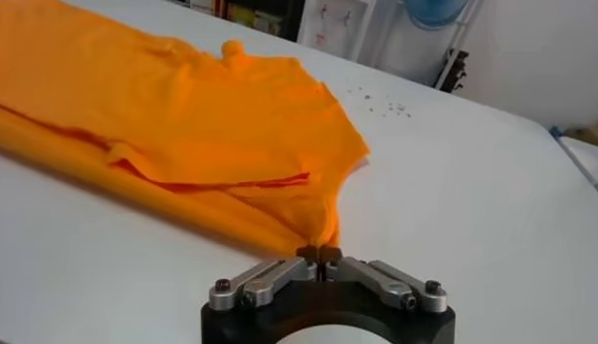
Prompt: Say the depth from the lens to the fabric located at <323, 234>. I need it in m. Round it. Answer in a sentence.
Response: The camera is separated from the fabric located at <323, 234> by 0.26 metres.

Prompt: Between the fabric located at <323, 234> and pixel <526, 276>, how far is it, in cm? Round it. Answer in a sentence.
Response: The 3D distance between pixel <526, 276> and the fabric located at <323, 234> comes to 18 centimetres.

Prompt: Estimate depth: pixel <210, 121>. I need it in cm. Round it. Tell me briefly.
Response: The depth of pixel <210, 121> is 33 centimetres.

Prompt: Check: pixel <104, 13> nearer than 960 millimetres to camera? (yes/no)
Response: yes

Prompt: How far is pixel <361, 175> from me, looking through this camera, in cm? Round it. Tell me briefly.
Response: The distance from the camera to pixel <361, 175> is 33 centimetres.

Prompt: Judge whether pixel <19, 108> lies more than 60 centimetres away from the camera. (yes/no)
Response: no

